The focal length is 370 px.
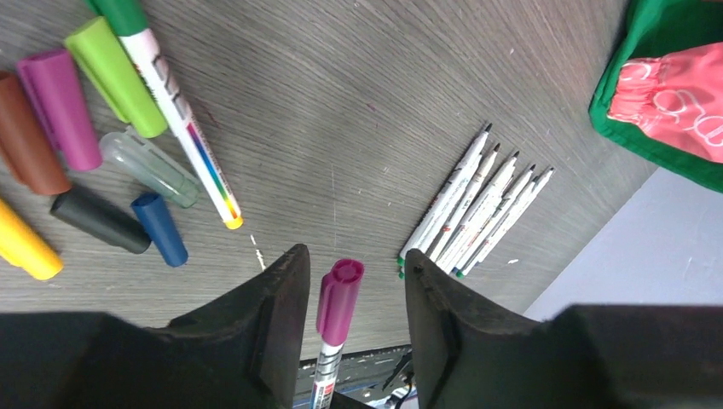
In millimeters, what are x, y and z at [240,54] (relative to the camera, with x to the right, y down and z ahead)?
(-49, -62, 150)

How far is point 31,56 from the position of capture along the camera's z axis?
11.5cm

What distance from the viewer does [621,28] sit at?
0.979 feet

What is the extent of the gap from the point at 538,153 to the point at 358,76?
0.236 metres

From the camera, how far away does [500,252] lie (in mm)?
454

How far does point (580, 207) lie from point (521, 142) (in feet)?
0.918

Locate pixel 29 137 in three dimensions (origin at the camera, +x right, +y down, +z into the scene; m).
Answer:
(-0.109, -0.023, 0.119)

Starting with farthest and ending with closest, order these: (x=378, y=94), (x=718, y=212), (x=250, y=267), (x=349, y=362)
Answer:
(x=718, y=212) → (x=349, y=362) → (x=250, y=267) → (x=378, y=94)

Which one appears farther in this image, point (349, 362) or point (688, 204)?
point (688, 204)

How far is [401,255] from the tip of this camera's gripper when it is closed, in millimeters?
170

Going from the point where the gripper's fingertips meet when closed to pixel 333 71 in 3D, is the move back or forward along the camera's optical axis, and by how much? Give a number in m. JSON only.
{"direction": "forward", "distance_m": 0.028}

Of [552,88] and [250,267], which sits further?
[552,88]

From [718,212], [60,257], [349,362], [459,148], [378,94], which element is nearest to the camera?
[60,257]

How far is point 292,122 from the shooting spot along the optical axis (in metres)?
0.182

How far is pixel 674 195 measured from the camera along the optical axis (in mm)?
633

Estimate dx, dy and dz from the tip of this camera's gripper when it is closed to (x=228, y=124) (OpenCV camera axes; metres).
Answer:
(-0.057, -0.055, 0.015)

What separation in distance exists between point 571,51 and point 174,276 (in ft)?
1.039

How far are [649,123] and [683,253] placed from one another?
415mm

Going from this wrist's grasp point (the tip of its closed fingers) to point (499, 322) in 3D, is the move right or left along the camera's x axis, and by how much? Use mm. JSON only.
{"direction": "right", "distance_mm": 29}

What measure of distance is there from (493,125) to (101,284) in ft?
0.881

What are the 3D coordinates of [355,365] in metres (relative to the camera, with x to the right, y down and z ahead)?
(-0.006, 0.180, 0.417)

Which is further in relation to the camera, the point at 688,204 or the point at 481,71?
the point at 688,204

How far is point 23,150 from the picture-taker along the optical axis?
120mm

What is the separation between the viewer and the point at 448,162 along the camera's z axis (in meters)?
0.277

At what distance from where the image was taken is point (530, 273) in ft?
1.938

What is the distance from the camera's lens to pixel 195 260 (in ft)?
0.657

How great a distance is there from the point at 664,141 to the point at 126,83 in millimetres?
434
